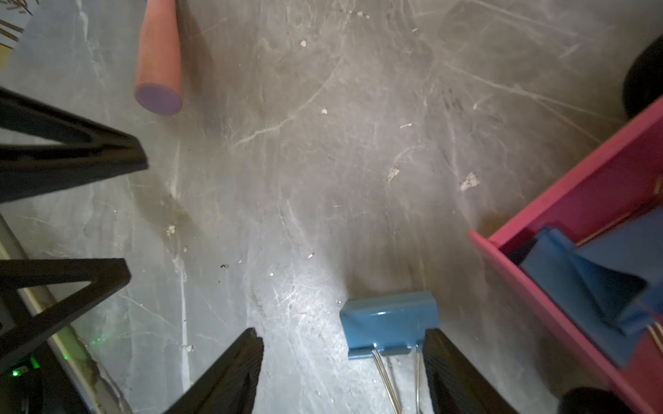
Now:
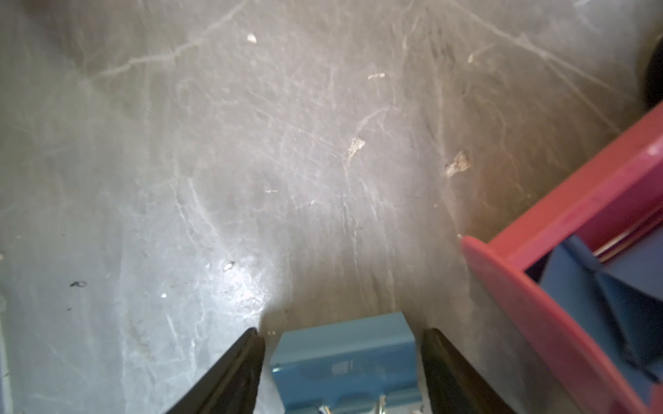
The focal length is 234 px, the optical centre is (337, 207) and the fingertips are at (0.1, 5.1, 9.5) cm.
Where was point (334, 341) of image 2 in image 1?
[381, 305]
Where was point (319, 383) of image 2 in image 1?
[371, 333]
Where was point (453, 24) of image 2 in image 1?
[460, 84]
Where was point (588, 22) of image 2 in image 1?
[572, 68]
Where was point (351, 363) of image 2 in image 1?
[393, 321]
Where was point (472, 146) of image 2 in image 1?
[480, 167]
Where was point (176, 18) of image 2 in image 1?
[280, 105]
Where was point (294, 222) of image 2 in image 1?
[352, 226]
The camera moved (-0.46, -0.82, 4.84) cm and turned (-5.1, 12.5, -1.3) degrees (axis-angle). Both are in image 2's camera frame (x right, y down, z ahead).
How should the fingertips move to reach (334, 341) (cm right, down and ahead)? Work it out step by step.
Match in image 1: (381, 305)
Lens distortion: small
With the camera's turn undone = (381, 305) rotated by (5.1, -12.5, 1.3) degrees = (327, 280)
Parallax in y = 280 - 341 = -61 px
Pixels from centre = 280 - 207 = 73 px
Depth = (focal length * move down - pixels from centre * move ahead) / parallax = (234 * (-0.82) - 73 * 4.84) / (-61) = (-191.88 - 353.32) / (-61) = -545.2 / (-61) = 8.9 cm
Right of the camera ~ -0.1 cm
Down from the camera ~ 4.8 cm
Offset = (right, down, depth) - fingertips = (-0.1, 4.8, 8.9) - (0.1, 5.1, 9.5) = (-0.2, -0.3, -0.6) cm
Between the fingers? yes
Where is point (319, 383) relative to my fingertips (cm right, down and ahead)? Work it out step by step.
Match in image 1: (371, 333)
Lens distortion: small
With the camera's turn undone = (371, 333) rotated by (5.1, -12.5, 1.3) degrees = (317, 307)
Parallax in y = 307 - 383 = -76 px
Pixels from centre = 307 - 207 = 100 px
Depth = (focal length * move down - pixels from centre * move ahead) / parallax = (234 * (-0.82) - 100 * 4.84) / (-76) = (-191.88 - 484) / (-76) = -675.88 / (-76) = 8.9 cm
Right of the camera ~ -0.7 cm
Down from the camera ~ 6.2 cm
Offset = (right, down, depth) - fingertips = (-0.7, 6.2, 8.9) - (0.1, 5.1, 9.5) = (-0.8, 1.1, -0.6) cm
Between the fingers? yes
